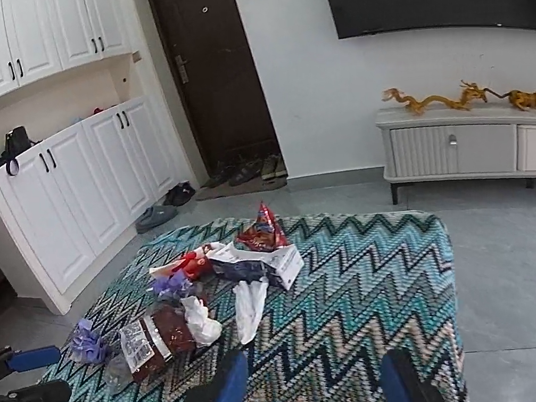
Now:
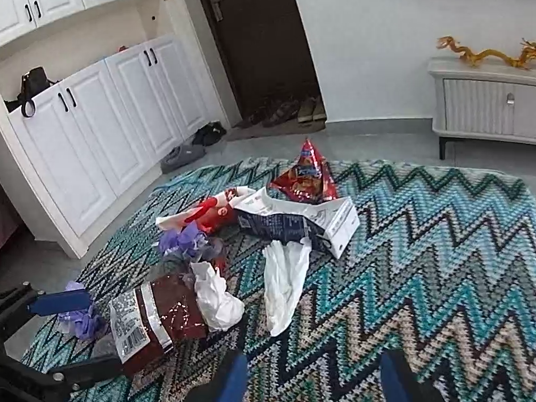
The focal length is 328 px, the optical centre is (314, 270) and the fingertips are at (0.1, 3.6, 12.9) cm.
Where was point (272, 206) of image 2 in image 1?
[238, 256]
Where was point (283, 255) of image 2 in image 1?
[248, 291]
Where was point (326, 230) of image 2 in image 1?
[276, 269]
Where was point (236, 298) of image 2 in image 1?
[216, 321]
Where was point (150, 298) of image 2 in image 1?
[152, 324]
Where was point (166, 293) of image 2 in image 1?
[164, 322]
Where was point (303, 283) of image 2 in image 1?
[263, 308]
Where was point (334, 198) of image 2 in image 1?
[284, 246]
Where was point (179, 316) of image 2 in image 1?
[175, 335]
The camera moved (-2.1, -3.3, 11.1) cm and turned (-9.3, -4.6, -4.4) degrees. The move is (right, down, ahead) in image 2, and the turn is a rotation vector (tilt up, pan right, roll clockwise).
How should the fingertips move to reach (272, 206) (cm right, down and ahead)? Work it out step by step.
Same point in image 1: (238, 256)
Lens distortion: small
Without the rotation = (238, 256) rotated by (9.3, 4.6, 4.4) degrees = (267, 198)
Shift in y = 198 - 206 = -8 px, too small to triangulate
Estimated depth: about 33.9 cm
Right of the camera: about -4.4 cm
Down from the camera: about -6.8 cm
Offset = (right, down, depth) - fingertips = (-4.4, -6.8, 33.9) - (0.1, 3.6, 12.9) = (-4.5, -10.4, 21.0) cm
Would closing now pinch that exact spot? no
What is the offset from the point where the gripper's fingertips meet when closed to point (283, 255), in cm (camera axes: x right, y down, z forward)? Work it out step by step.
Same point in image 1: (248, 291)
Lens distortion: small
Without the rotation = (248, 291) rotated by (9.3, 4.6, 4.4) degrees = (275, 234)
Shift in y = 234 - 255 = -21 px
Pixels from centre = 234 - 270 = -36 px
Depth = (focal length * move down - pixels from centre * move ahead) / shift = (328 * (-3.3) - (-36) * 11.1) / (-21) = (-1082.4 - (-399.6)) / (-21) = -682.8 / (-21) = 32.5 cm
Right of the camera = (x - centre x) * depth / focal length = (283 - 314) * 32.5 / 328 = -3.1 cm
Down from the camera = (y - centre y) * depth / focal length = (255 - 270) * 32.5 / 328 = -1.5 cm
Offset = (right, down, depth) - fingertips = (-3.1, -1.5, 32.5) - (0.1, 3.6, 12.9) = (-3.2, -5.1, 19.6) cm
Would closing now pinch that exact spot? no
